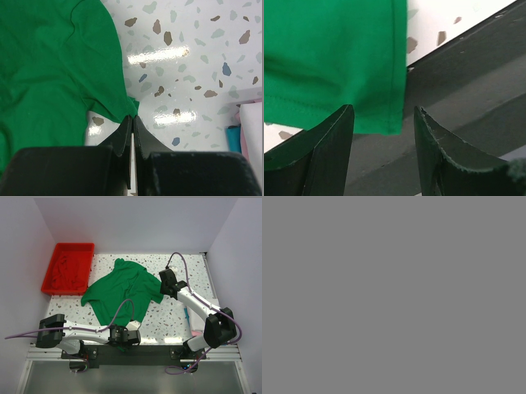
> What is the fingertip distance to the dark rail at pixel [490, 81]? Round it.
About 0.08 meters.
